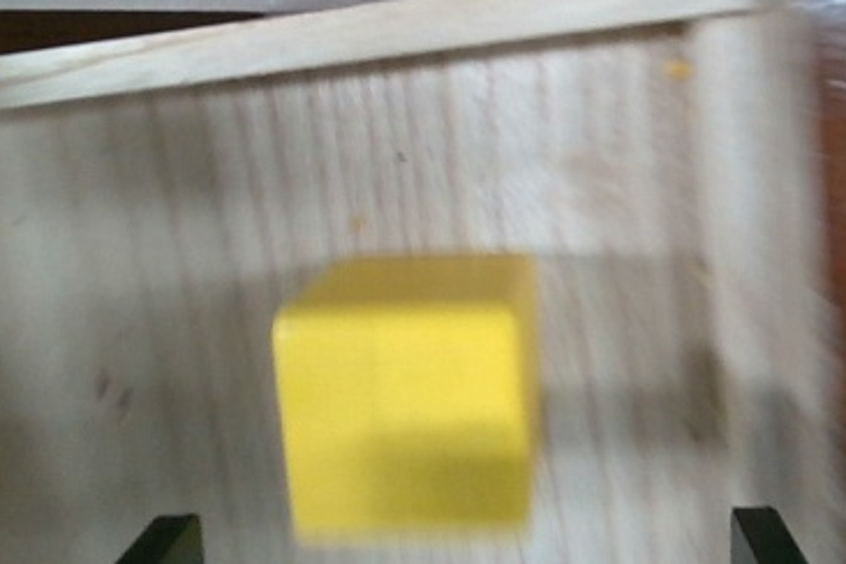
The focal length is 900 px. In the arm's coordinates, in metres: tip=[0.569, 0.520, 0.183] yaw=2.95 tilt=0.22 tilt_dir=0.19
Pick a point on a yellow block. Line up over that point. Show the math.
Yellow block: at (410, 394)
Spot straight below the gripper: (480, 505)
Gap right in the image ≈ -0.012 m
Gap up in the image ≈ 0.022 m
Image right, in the arm's axes = (cos(yaw), sin(yaw)) = (cos(2.95), sin(2.95)) = (-0.982, 0.190)
Image up, in the arm's axes = (-sin(yaw), cos(yaw)) = (-0.190, -0.982)
Move = gap right × image right + gap up × image up = -0.012 × (-0.982, 0.190) + 0.022 × (-0.190, -0.982) = (0.008, -0.024) m
Goal = tip + move = (0.569, 0.520) + (0.008, -0.024) = (0.577, 0.496) m
Length of the move = √(0.008² + (-0.024)²) = 0.025 m
Lined up already (within 0.02 m)? 0.025 ≥ 0.02, so no
